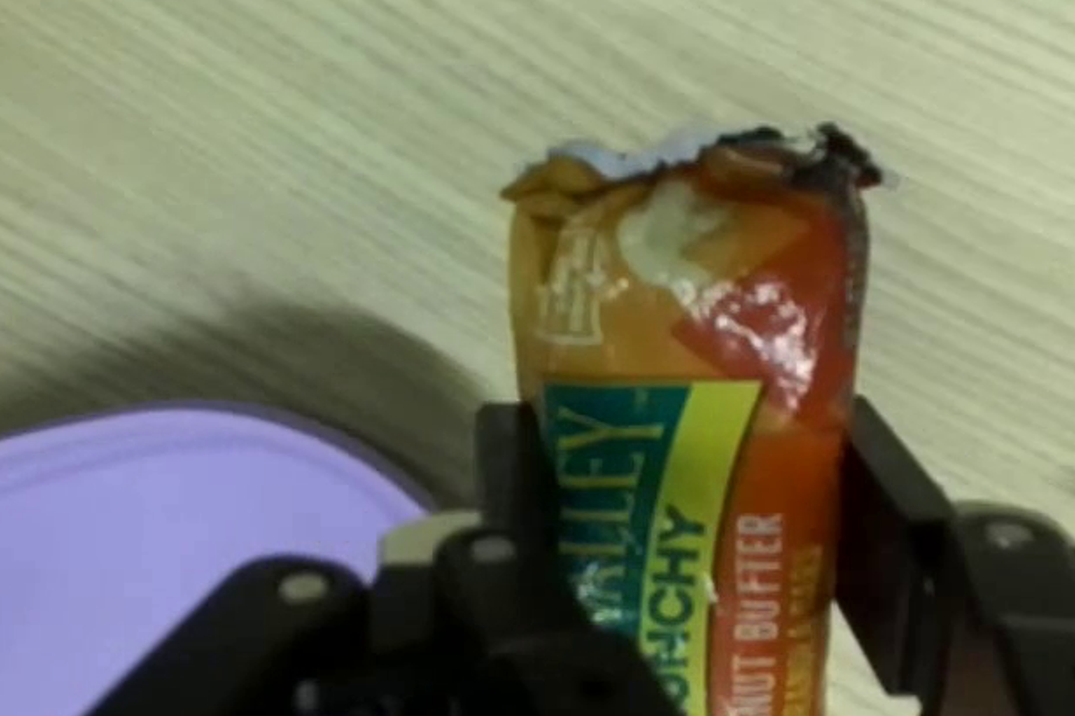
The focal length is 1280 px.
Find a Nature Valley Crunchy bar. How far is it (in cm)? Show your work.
Position in the image: (692, 242)
Edge pixels: (547, 446), (843, 446)
Apparent size = 843 - 547 = 296 px
True size ≈ 3.4 cm
Depth = focal length × true size / apparent size = 1280 × 3.4 / 296 = 14.7 cm
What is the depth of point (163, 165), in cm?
26.5
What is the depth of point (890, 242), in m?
0.245
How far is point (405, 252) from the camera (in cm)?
26.3
